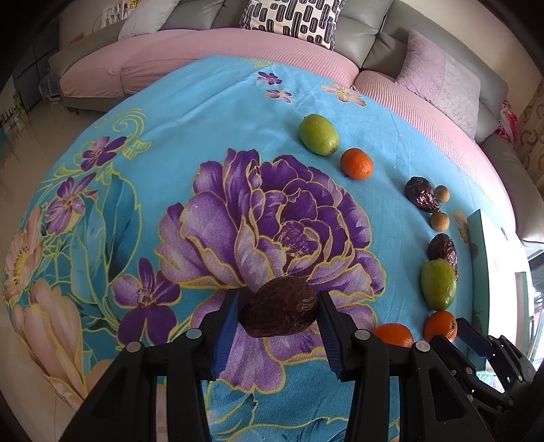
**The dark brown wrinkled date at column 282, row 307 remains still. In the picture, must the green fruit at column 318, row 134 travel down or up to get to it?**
Down

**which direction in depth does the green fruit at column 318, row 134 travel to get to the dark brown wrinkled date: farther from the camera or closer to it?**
Closer

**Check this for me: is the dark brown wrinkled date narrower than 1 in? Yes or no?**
No

